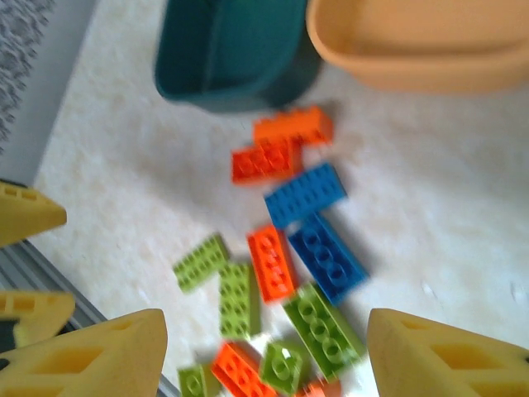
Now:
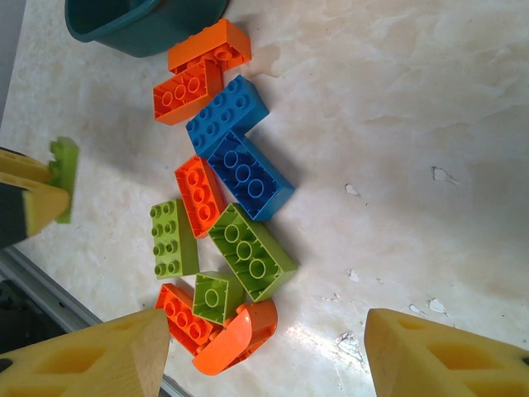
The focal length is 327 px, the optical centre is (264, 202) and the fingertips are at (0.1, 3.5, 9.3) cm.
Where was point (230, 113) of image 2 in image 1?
[314, 197]
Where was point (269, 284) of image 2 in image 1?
[342, 366]
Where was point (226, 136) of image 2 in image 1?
[309, 218]
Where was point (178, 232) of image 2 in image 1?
[248, 297]
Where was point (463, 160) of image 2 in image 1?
out of view
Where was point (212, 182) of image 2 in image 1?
[287, 254]
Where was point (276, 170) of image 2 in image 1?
[353, 256]
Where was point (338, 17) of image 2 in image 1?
[426, 124]
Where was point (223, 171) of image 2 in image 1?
[302, 249]
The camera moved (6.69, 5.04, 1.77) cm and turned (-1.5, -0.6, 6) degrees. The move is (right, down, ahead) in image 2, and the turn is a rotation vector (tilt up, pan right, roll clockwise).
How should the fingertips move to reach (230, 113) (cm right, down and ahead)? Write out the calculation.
Same point in image 1: (314, 197)
Lens distortion: small
With the camera's turn undone = (314, 197) rotated by (1.5, 0.6, -6) degrees = (316, 183)
Parallax in x = 316 - 230 = 86 px
Pixels from centre = 316 - 264 = 52 px
Depth = (focal length × move right - pixels from centre × move ahead) / parallax = (327 × 6.69 - 52 × 1.77) / 86 = (2187.63 - 92.04) / 86 = 2095.59 / 86 = 24.4 cm
Right of the camera = (x - centre x) × depth / focal length = (230 - 264) × 24.4 / 327 = -2.5 cm
Down from the camera = (y - centre y) × depth / focal length = (113 - 202) × 24.4 / 327 = -6.6 cm
From the fingertips = (right, down, depth) - fingertips = (-2.5, -6.6, 24.4) - (0.1, 3.5, 9.3) = (-2.6, -10.1, 15.1) cm
Between the fingers? no
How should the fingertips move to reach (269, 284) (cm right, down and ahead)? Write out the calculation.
Same point in image 1: (342, 366)
Lens distortion: small
With the camera's turn undone = (342, 366) rotated by (1.5, 0.6, -6) degrees = (361, 347)
Parallax in x = 361 - 269 = 92 px
Pixels from centre = 361 - 264 = 97 px
Depth = (focal length × move right - pixels from centre × move ahead) / parallax = (327 × 6.69 - 97 × 1.77) / 92 = (2187.63 - 171.69) / 92 = 2015.94 / 92 = 21.9 cm
Right of the camera = (x - centre x) × depth / focal length = (269 - 264) × 21.9 / 327 = 0.3 cm
Down from the camera = (y - centre y) × depth / focal length = (284 - 202) × 21.9 / 327 = 5.5 cm
From the fingertips = (right, down, depth) - fingertips = (0.3, 5.5, 21.9) - (0.1, 3.5, 9.3) = (0.2, 2.0, 12.6) cm
Between the fingers? no
